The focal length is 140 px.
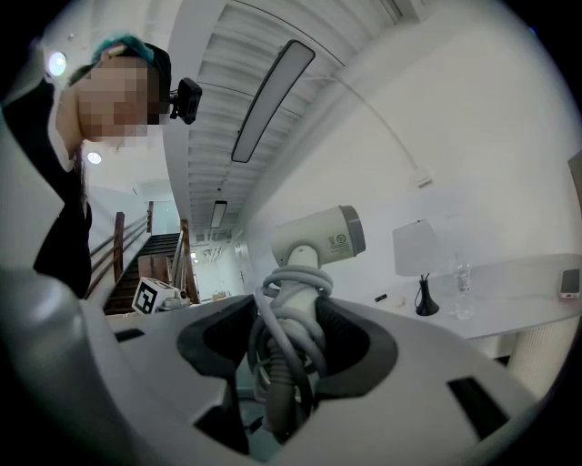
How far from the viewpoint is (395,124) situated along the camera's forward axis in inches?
25.33

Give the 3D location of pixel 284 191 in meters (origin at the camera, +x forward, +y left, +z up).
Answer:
(1.699, 0.092, 0.479)

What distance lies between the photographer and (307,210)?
138.8 cm

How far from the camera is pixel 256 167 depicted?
6.733ft

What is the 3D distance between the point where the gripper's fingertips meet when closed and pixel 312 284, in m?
0.026

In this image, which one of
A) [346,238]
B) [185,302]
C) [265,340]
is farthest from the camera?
[185,302]

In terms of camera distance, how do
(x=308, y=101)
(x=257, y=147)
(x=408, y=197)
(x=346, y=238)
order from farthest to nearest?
(x=257, y=147)
(x=308, y=101)
(x=408, y=197)
(x=346, y=238)

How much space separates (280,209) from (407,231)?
5.001ft

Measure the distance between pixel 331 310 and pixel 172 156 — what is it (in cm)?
204.6

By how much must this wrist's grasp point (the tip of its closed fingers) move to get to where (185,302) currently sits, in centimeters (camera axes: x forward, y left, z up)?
(11.8, 21.5, -10.0)

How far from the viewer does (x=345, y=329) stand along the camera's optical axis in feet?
0.223

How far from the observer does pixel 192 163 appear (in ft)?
4.994

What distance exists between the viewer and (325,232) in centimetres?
15.2

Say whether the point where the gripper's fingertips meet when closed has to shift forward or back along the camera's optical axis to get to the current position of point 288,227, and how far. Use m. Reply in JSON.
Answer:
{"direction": "forward", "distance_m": 0.060}

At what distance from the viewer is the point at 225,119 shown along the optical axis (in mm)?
1170

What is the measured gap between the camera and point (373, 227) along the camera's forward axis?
87.1 centimetres

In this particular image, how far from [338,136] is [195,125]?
147.2 cm

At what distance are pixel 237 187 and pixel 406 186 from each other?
2447mm

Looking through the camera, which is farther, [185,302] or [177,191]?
[177,191]

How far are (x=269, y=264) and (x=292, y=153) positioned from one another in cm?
164.6

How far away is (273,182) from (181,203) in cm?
172.9

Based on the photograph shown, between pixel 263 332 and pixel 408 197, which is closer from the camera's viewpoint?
pixel 263 332

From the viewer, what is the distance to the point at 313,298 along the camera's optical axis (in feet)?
0.339

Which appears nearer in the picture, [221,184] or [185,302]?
[185,302]

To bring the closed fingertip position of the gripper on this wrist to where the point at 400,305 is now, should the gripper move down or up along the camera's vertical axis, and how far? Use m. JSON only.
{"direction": "down", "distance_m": 0.310}

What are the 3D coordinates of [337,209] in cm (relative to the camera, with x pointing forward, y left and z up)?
(15.9, -5.5, 2.3)

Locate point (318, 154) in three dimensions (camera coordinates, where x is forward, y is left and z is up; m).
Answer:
(1.212, -0.262, 0.723)
